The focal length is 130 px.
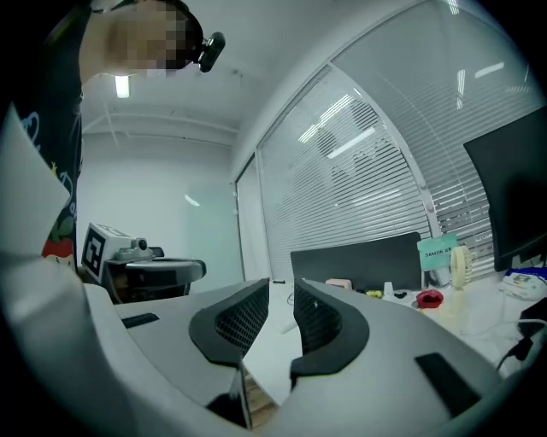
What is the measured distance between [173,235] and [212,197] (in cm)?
87.1

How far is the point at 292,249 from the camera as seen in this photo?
3.318 ft

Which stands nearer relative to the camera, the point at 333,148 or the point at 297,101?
the point at 333,148

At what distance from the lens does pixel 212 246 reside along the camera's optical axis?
183.4 cm

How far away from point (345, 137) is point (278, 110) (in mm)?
1038

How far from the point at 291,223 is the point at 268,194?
0.453m

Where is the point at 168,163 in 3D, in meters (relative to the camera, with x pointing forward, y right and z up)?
(1.769, -1.860, 0.928)

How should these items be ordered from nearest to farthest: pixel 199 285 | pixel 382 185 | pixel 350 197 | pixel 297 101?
pixel 382 185 < pixel 350 197 < pixel 297 101 < pixel 199 285

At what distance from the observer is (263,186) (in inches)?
56.03

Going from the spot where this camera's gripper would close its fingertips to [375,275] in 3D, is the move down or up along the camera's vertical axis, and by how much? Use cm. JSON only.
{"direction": "down", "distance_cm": 20.7}

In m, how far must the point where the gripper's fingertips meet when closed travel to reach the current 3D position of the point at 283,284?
0.972

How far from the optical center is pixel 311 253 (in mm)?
778

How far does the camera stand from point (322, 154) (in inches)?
30.59

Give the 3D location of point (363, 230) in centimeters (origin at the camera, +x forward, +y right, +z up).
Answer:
(57.0, 44.0, -7.2)

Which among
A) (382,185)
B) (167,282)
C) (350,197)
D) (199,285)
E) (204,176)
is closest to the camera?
(167,282)

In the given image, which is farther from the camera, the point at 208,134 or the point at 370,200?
the point at 208,134

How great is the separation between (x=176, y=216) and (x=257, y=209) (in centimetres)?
126.5

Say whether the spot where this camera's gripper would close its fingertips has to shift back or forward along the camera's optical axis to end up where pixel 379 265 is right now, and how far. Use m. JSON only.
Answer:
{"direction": "forward", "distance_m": 0.343}

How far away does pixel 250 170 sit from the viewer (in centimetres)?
190.0

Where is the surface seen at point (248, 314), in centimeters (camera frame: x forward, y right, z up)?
(7.6, -1.9, -6.8)

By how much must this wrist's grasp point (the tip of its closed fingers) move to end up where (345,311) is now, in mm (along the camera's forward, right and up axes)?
(-49, 47, 0)

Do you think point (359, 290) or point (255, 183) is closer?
point (359, 290)

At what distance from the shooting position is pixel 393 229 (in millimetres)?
449

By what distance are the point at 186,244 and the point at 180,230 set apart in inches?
9.33

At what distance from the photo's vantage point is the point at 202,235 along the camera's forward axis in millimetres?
1805

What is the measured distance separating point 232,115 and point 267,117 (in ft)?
3.697

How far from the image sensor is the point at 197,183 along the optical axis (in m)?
1.957
